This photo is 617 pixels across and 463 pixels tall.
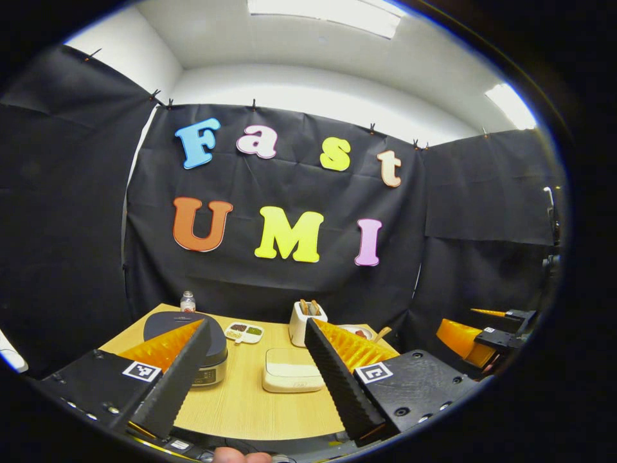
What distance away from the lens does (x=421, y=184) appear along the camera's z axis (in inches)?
46.72

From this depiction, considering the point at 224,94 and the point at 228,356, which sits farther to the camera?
the point at 224,94

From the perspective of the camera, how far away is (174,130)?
0.912m

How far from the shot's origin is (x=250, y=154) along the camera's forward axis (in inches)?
40.37

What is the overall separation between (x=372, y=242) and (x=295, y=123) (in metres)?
0.908

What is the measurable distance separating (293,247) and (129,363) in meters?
1.010

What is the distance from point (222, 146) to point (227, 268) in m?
0.771

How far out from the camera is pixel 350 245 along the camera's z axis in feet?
3.602

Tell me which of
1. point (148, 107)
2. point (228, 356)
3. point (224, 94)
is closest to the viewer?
point (228, 356)

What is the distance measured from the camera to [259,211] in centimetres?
102.7

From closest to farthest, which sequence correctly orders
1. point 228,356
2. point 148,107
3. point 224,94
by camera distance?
point 228,356 → point 148,107 → point 224,94

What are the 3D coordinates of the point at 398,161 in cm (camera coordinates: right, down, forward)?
(60.5, -50.2, 117.7)

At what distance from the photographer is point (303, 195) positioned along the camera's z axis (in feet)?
3.532

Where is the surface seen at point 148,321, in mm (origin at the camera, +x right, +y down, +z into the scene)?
(-417, 284, 379)

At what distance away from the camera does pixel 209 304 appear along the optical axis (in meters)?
0.919

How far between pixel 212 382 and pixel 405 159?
5.150 ft

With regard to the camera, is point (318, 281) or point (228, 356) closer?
point (228, 356)

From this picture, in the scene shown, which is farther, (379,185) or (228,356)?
(379,185)

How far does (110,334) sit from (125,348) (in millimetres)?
554

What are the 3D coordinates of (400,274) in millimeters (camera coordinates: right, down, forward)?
(558, 281, 1107)

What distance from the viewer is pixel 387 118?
1.245 meters

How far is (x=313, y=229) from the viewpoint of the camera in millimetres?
1080

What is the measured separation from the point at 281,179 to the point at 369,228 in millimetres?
571
